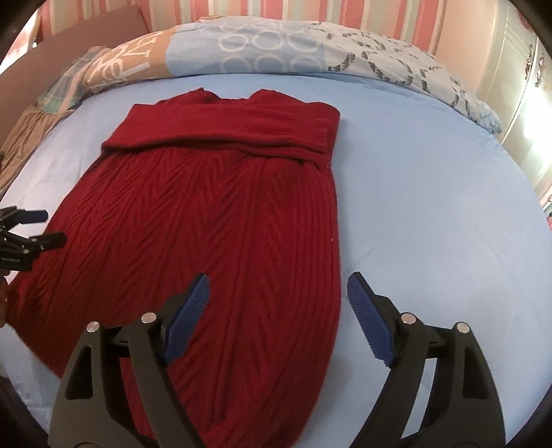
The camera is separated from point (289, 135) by 27.2 centimeters.
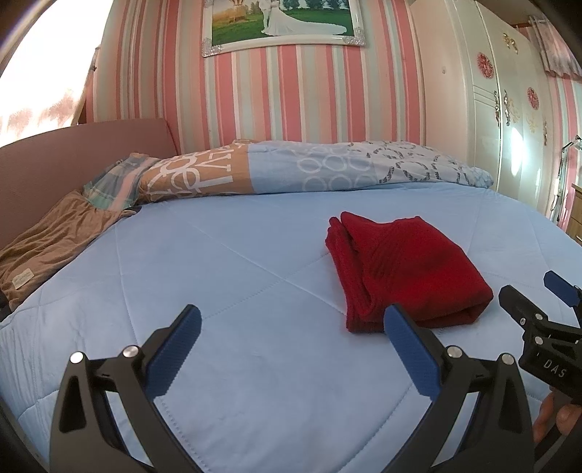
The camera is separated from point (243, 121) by 158.9 centimeters.
